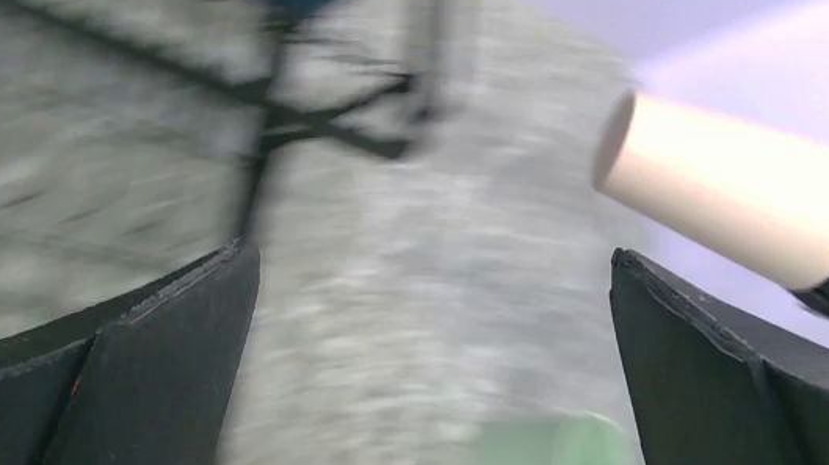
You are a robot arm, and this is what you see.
Based on this wrist cam shot, is the green cup at (561, 462) left of where the TCP is now? Yes or no?
Answer: no
Quick one: depth of the green cup at (561, 462)? A rough figure will do. Answer in a sentence.
Answer: Its depth is about 508 millimeters.
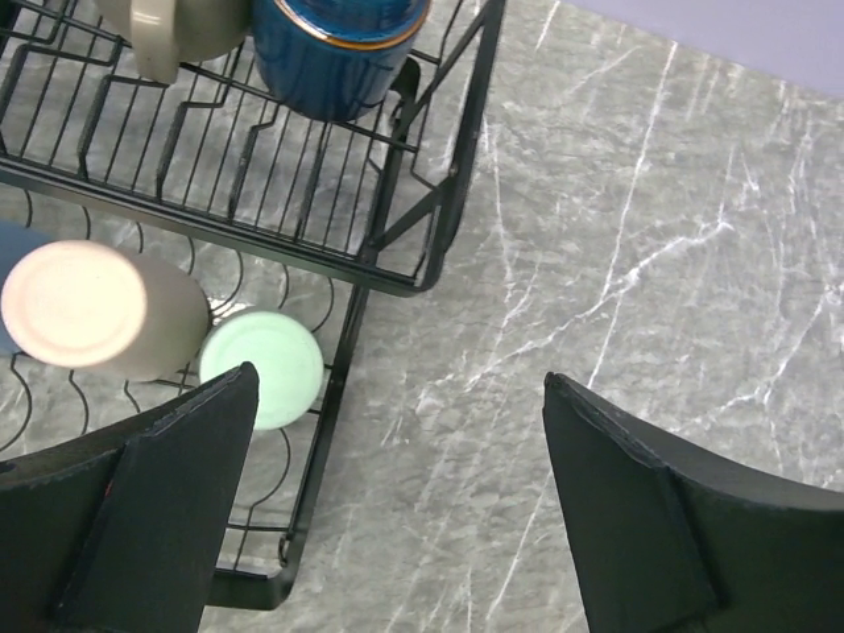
Based on this wrist cam shot, is the dark-blue cup at (330, 69) left of where the TCP is now? Yes or no?
Answer: yes
Quick one: depth of the light blue cup at (21, 236)? A rough figure will do. Answer in a sentence.
Answer: Its depth is about 345 millimeters.
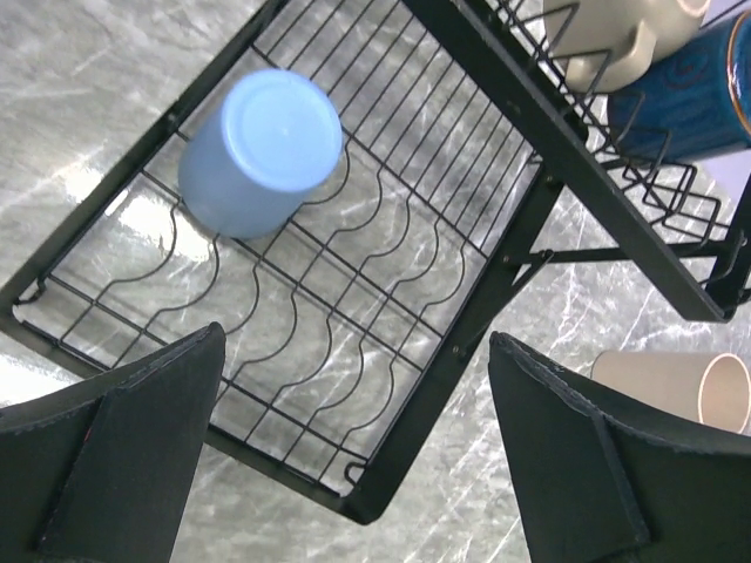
Based on this wrist cam shot, is the light blue cup at (266, 147) left of where the TCP is now? Yes or no?
Answer: yes
Quick one: depth of the mug at (642, 32)? A rough figure will do. Answer in a sentence.
Answer: Its depth is about 200 millimeters.
